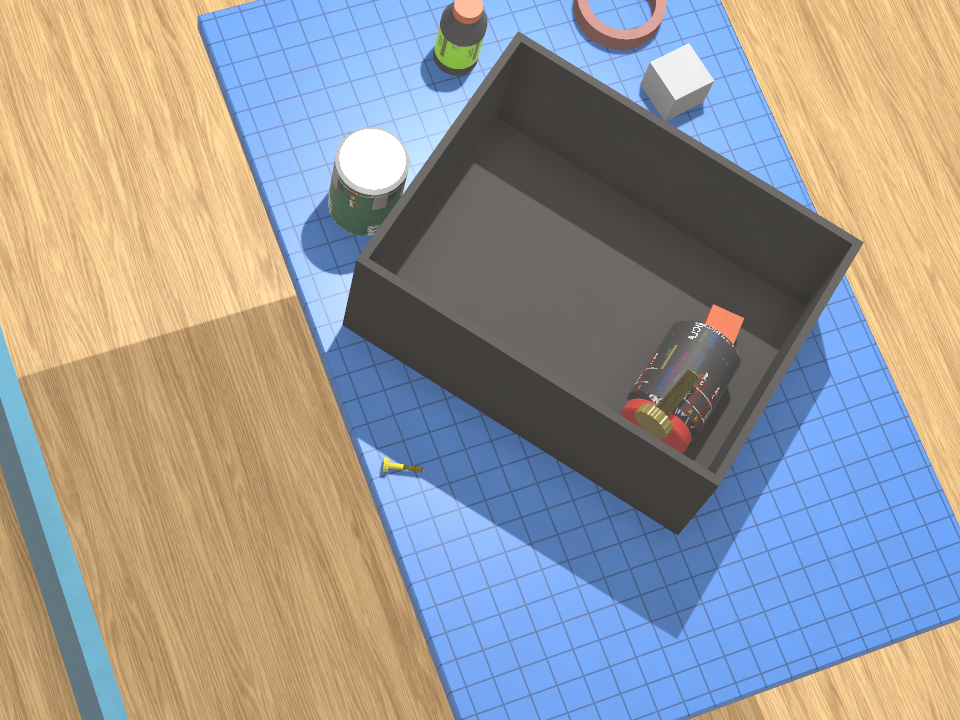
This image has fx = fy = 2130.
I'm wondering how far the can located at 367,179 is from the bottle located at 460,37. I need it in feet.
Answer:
around 0.7 ft
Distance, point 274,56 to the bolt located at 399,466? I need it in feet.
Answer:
around 1.6 ft
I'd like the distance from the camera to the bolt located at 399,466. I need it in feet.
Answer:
around 6.9 ft
